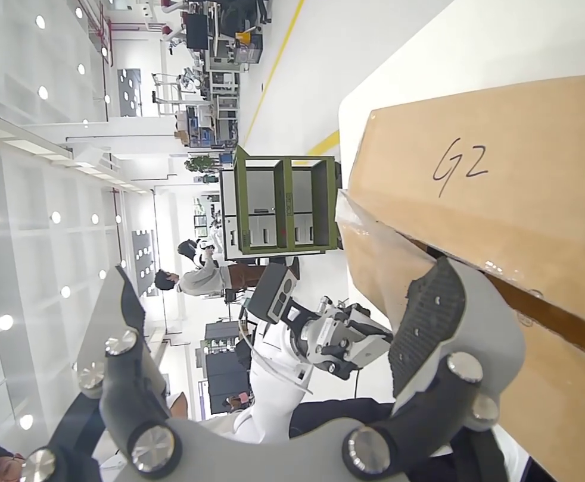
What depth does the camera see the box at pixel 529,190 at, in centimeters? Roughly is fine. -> Depth: 17 cm.
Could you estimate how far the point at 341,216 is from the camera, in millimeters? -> That's 372 mm.
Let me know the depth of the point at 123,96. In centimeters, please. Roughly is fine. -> I'd estimate 550 cm.
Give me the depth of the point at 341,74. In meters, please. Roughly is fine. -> The camera is 1.98 m from the point at 341,74.
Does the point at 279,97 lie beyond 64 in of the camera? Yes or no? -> Yes
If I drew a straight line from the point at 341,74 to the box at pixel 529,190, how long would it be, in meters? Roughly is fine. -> About 2.12 m apart.
